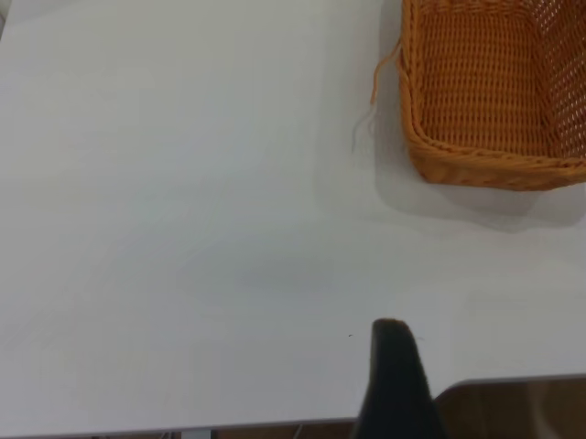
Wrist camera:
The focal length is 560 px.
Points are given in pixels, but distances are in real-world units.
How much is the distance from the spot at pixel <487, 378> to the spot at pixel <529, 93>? roughly 30.4 cm
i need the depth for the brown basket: roughly 46.0 cm
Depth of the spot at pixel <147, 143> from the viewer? roughly 54.2 cm
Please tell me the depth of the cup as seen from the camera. I can't see the cup here.
